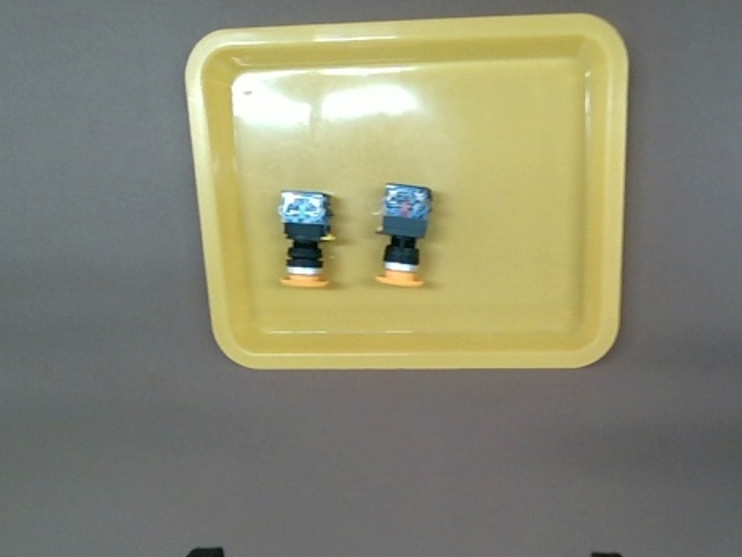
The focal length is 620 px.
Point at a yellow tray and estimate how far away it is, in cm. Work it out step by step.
Location: (494, 112)
Edges: (200, 205), (622, 188)
Size in pixels = √((622 - 200)² + (205 - 188)²) = 422 px
Real size ≈ 33.1 cm
Depth = focal length × real size / size in pixels = 620 × 33.1 / 422 = 48.6 cm
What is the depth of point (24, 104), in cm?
51.1
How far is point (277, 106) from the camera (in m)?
0.495
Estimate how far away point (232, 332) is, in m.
0.518
